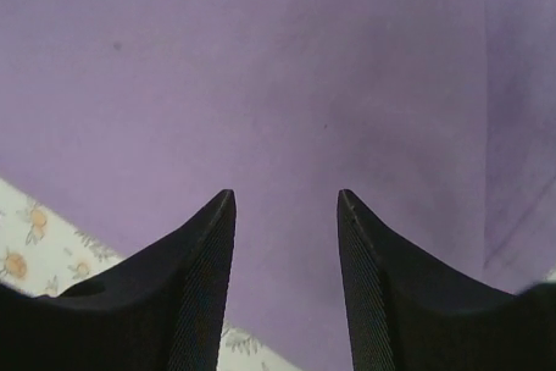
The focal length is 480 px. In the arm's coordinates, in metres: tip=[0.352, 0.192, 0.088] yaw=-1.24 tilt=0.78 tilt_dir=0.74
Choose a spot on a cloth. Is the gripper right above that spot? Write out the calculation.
Cloth: at (426, 26)
Where the gripper would land: (345, 156)
Gap right in the picture ≈ 0.033 m
Gap up in the picture ≈ 0.056 m
Picture right, in the arm's axes = (cos(yaw), sin(yaw)) = (cos(-1.24), sin(-1.24)) = (0.325, -0.946)
Picture up, in the arm's axes = (-sin(yaw), cos(yaw)) = (0.946, 0.325)
Move = gap right · picture right + gap up · picture up = 0.033 · (0.325, -0.946) + 0.056 · (0.946, 0.325) = (0.064, -0.013) m
New position = tip + move = (0.352, 0.192) + (0.064, -0.013) = (0.416, 0.179) m
Length of the move = √(0.064² + (-0.013)²) = 0.065 m
Lined up (within 0.02 m)? 0.065 ≥ 0.02, so no
